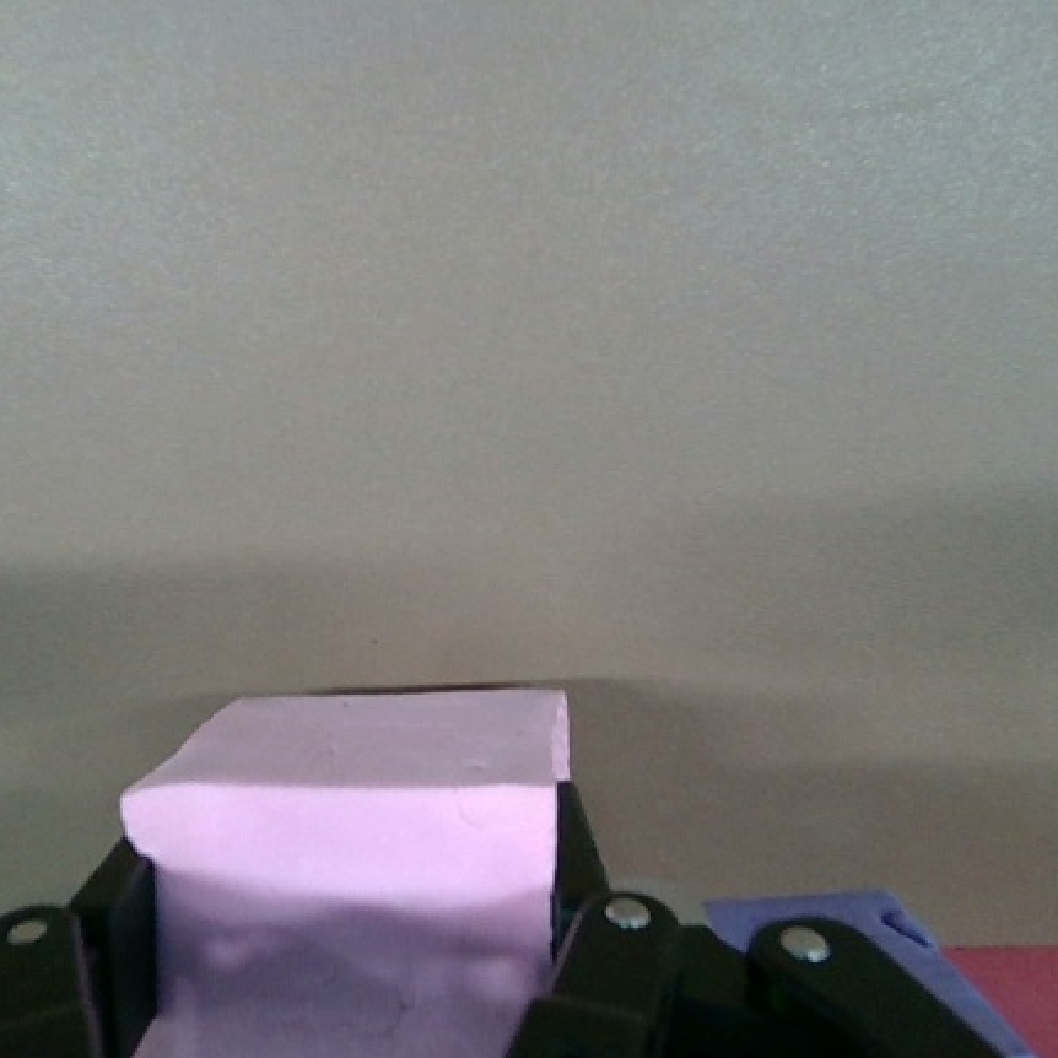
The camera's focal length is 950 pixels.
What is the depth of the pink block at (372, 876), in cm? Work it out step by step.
True size ≈ 5.1 cm
Opposite edges: (160, 876), (551, 876)
Size in the image = 551 - 160 = 391 px
Distance from the camera = focal length · true size / size in the image = 950 · 5.1 / 391 = 12.4 cm
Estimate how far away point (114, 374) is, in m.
0.206
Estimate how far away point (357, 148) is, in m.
0.194
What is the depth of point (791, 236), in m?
0.187
